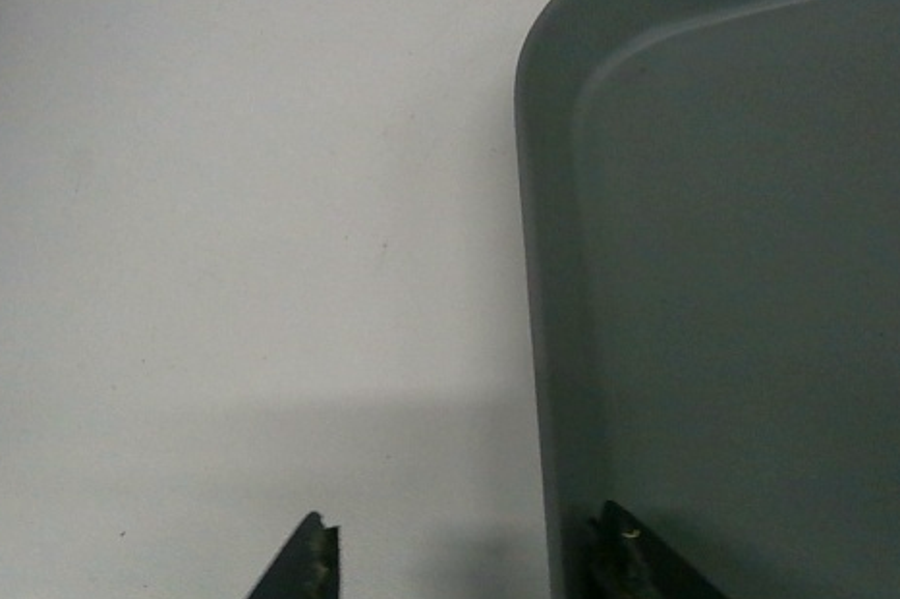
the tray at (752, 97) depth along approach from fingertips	6.2 cm.
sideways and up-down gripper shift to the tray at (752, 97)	Right by 5.4 cm; up by 4.1 cm.
